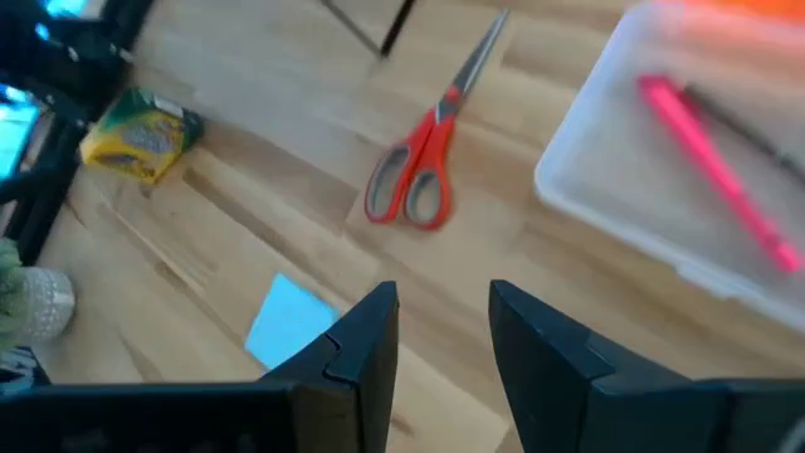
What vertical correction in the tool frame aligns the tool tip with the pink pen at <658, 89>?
4.8 centimeters up
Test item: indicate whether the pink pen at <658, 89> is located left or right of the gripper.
Right
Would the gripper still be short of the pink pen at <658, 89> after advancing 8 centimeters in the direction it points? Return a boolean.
True
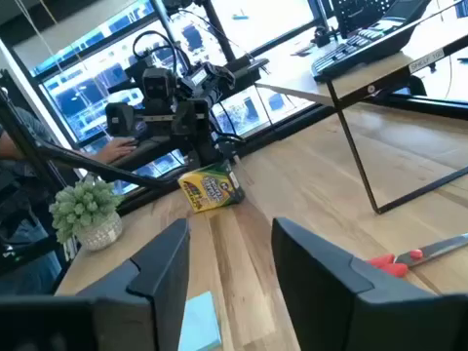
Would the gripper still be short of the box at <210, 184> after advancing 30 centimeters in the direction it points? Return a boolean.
True
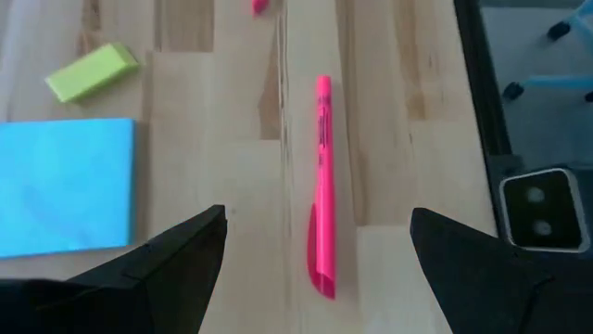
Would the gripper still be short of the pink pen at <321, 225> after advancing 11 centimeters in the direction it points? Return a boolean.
False
